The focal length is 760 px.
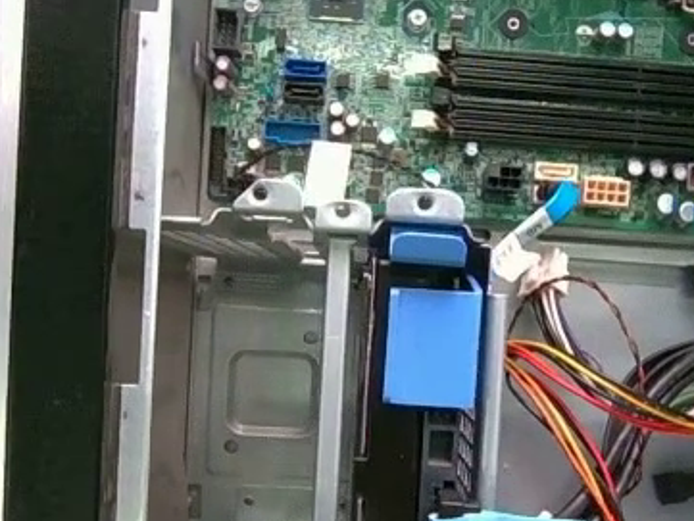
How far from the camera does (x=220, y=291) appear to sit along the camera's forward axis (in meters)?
0.324

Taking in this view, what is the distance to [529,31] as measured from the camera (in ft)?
1.033

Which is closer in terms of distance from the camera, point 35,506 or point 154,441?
point 35,506

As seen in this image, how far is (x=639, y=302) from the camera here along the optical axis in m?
0.320

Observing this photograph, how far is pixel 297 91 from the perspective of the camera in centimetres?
30.9

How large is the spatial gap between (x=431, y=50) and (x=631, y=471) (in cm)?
18.1

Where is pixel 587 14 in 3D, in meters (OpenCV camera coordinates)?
(0.099, -0.101, 0.315)

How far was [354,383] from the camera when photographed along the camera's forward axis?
173 mm

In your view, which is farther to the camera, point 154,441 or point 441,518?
point 154,441

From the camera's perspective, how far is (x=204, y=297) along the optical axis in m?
0.324

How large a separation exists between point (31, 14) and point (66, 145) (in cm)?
2.6

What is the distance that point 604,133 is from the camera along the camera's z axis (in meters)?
0.305

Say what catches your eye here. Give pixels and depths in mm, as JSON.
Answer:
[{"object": "drive cage", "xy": [250, 356], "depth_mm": 323}, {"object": "disk", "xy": [423, 418], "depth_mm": 171}]

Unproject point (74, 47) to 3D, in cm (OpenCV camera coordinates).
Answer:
(-5.3, -4.1, 15.6)

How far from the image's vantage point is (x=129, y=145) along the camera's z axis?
160 mm

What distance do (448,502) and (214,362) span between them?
176 mm

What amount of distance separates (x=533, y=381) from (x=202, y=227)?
0.464 feet

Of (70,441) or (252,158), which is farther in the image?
(252,158)
